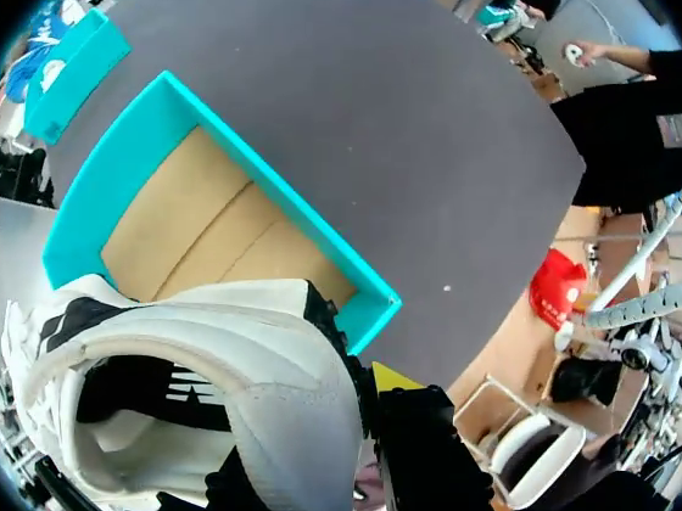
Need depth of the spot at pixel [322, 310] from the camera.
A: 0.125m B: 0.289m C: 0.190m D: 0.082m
A

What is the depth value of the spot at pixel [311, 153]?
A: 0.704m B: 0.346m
B

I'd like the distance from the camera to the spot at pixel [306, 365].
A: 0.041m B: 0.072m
B

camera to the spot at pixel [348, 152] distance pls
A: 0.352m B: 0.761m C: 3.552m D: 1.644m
A

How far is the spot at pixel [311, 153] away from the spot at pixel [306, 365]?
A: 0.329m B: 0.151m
A

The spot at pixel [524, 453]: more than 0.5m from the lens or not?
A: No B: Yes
B

